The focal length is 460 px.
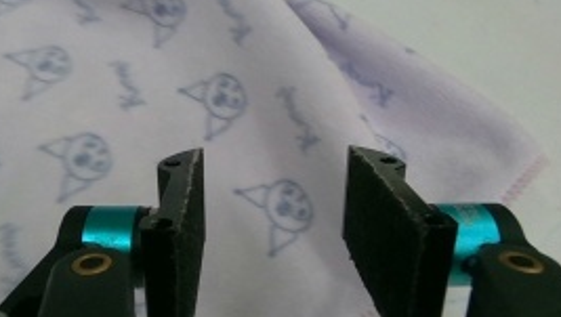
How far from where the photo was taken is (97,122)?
18.3 centimetres

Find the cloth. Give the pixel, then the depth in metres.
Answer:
[97, 76], 0.195 metres

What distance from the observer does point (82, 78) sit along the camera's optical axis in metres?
0.19

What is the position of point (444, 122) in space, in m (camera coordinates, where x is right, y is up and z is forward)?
(0.067, 0.015, 0.197)

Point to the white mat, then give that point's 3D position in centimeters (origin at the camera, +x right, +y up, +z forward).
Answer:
(520,3), at (11.8, 7.7, 24.3)

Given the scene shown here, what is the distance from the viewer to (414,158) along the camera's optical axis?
19.1 centimetres

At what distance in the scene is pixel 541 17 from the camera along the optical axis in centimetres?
23.9

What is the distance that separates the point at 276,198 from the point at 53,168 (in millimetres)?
88

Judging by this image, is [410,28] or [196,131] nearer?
[196,131]

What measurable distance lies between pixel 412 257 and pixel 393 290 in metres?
0.01

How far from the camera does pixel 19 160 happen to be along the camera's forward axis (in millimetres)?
171

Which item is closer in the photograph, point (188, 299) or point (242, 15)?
point (188, 299)

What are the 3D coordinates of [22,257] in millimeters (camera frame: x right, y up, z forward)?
(-92, -35, 153)

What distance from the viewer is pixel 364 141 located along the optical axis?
0.18 meters

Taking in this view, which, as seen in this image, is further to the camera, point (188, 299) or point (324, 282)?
point (324, 282)

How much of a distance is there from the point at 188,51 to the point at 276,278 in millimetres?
107

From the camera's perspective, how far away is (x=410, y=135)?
0.20 meters

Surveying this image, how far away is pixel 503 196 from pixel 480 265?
0.13 meters

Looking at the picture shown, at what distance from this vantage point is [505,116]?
198 millimetres
